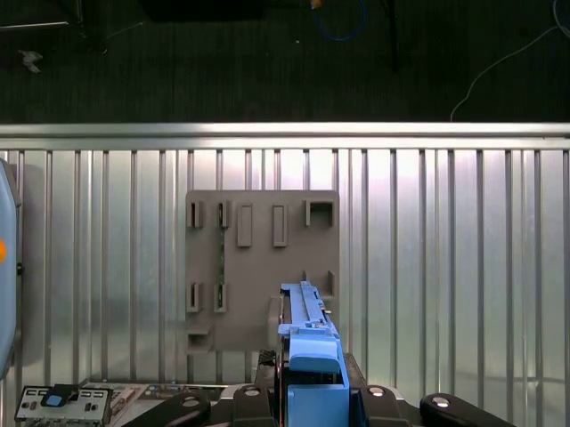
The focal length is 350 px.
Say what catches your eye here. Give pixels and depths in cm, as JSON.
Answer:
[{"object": "grey fixture plate", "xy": [264, 266], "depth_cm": 47.1}, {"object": "disk", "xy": [307, 348], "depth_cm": 12.4}]

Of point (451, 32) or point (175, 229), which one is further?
point (451, 32)

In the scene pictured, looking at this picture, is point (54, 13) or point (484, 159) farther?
point (54, 13)

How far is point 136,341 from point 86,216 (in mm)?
185

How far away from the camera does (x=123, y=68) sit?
1277 mm

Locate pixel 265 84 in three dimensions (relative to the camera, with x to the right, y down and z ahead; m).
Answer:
(-0.070, -0.479, 1.265)

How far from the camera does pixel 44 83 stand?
1.28 metres

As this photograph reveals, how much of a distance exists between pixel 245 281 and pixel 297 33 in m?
1.10

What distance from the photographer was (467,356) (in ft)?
1.57

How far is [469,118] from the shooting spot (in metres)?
1.26

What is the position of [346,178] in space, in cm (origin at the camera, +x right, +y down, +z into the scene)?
(8.4, -5.4, 48.2)

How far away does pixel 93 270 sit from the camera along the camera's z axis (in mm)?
482

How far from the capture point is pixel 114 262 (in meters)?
0.48

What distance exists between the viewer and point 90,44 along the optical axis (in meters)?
1.28

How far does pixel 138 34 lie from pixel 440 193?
1.27 m

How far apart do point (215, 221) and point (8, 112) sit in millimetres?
1297

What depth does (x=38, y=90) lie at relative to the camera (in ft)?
4.21

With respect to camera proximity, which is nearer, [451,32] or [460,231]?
[460,231]
